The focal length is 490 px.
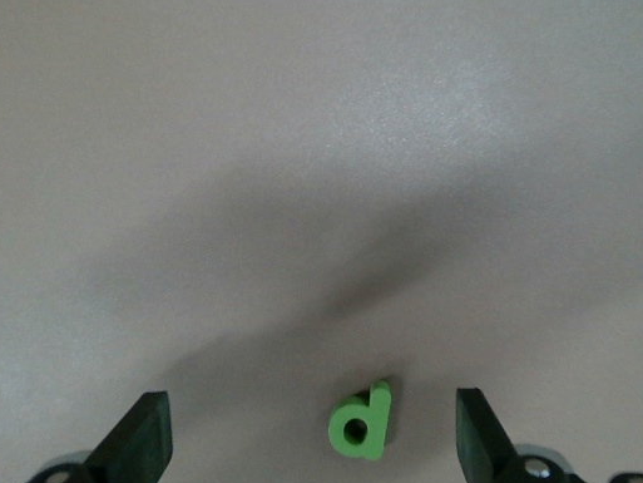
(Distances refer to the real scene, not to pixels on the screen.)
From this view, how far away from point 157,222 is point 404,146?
0.365 ft

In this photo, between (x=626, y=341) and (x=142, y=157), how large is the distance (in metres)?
0.221

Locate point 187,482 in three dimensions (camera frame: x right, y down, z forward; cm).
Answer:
(-6.1, 11.0, 22.8)

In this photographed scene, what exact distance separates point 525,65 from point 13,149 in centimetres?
22.2

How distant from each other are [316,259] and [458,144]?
76 millimetres

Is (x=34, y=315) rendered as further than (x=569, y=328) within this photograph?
Yes

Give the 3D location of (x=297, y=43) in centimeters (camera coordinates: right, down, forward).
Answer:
(-1.0, -8.2, 19.8)

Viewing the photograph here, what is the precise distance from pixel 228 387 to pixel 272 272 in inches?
2.18

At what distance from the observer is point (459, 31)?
0.191m

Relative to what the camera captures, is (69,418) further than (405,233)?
Yes

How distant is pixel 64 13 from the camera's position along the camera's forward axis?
206 millimetres

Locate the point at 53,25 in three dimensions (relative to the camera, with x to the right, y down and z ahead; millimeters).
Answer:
(-114, -92, 208)

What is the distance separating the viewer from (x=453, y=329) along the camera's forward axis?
0.679ft

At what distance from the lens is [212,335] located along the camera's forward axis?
21.8cm

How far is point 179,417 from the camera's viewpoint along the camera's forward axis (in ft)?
0.735

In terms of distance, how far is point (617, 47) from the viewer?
0.185m

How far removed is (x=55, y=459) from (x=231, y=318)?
0.106m

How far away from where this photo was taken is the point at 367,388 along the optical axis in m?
0.214

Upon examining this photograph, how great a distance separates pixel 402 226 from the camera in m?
0.204

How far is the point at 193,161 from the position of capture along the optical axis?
0.209 metres

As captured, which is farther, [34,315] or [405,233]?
[34,315]
